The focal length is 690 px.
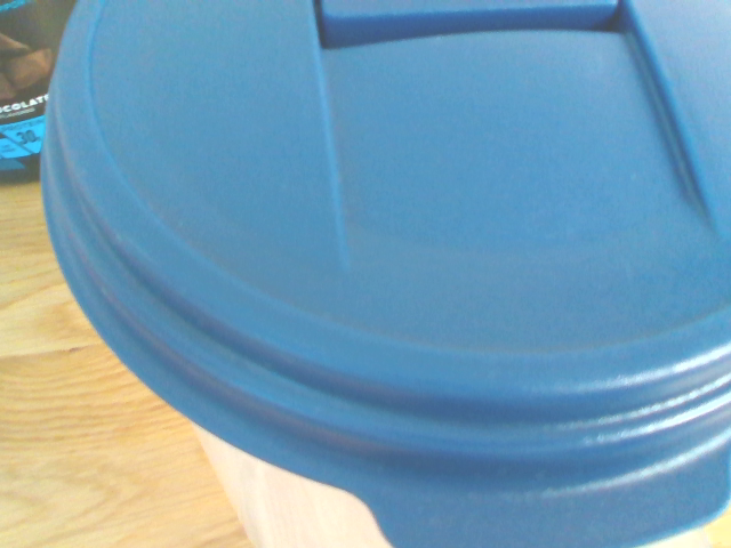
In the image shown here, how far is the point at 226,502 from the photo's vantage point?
0.897 feet

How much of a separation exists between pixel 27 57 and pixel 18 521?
0.615ft

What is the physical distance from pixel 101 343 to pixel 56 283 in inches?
1.61

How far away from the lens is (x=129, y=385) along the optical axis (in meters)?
0.300

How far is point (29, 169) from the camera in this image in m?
0.345

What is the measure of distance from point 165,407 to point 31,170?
14.4cm

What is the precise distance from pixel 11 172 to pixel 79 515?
0.173 meters

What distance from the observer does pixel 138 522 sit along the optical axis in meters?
0.268

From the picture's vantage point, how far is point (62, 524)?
26.6 cm

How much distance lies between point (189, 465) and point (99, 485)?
1.36 inches

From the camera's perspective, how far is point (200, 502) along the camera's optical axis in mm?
273

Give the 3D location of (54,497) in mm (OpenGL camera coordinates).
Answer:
(-122, -90, -272)

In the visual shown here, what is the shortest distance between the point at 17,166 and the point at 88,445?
14.6 centimetres

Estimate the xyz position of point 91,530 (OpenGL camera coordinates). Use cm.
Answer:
(-10.5, -10.0, -26.6)

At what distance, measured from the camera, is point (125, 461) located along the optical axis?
28.2 centimetres

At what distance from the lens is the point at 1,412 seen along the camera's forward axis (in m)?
0.290

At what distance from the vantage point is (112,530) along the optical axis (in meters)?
0.266

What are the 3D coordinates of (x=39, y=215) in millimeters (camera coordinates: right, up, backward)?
(-163, 26, -348)
